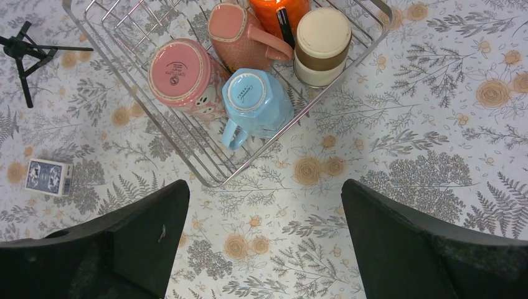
The remaining forward travel before the fingers are even with the blue mug is 163 mm.
With the gripper as reference, the blue mug sits to the left.
